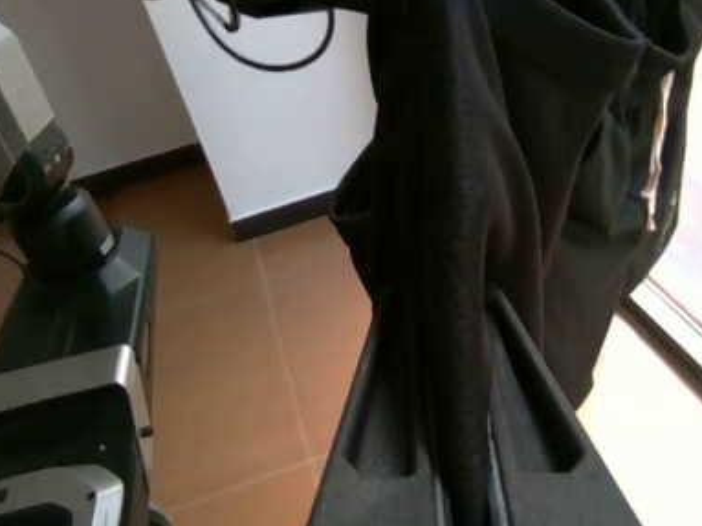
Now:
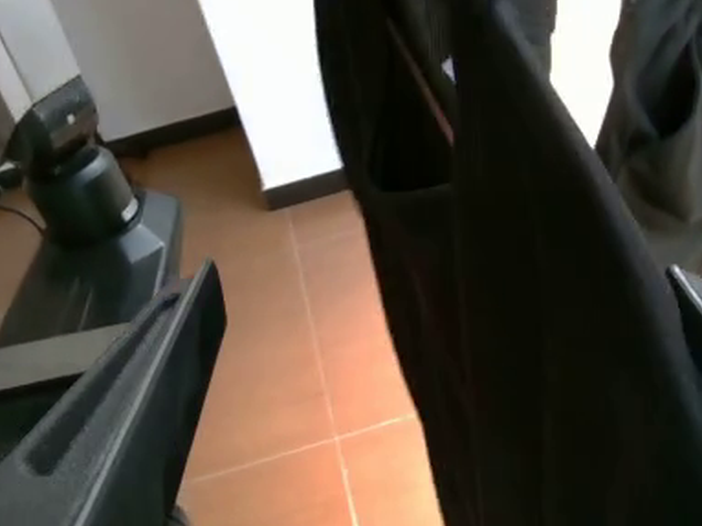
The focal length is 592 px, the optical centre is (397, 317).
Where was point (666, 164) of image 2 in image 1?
[583, 184]
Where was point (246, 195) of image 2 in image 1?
[214, 227]
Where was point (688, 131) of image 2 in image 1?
[597, 155]
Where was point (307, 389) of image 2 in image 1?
[280, 414]
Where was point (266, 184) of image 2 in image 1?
[232, 216]
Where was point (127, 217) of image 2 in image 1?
[105, 251]
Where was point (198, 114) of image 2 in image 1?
[161, 151]
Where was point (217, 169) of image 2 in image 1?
[183, 203]
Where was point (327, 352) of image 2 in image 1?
[299, 377]
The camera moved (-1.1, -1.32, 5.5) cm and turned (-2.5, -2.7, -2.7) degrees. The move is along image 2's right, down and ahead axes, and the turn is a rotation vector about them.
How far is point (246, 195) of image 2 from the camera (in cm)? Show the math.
Match in image 1: (214, 227)
Lens distortion: small
Without the rotation = (214, 227) rotated by (2.5, 2.7, 2.7) degrees = (248, 194)
Parallax in x = 248 - 246 = 2 px, too small to triangulate
Depth by eye ≈ 222.3 cm
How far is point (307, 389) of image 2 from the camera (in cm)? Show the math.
Match in image 1: (280, 414)
Lens distortion: small
Without the rotation = (280, 414) rotated by (2.5, 2.7, 2.7) degrees = (306, 382)
Parallax in y = 382 - 389 = -7 px, too small to triangulate
Depth by eye ≈ 155.1 cm
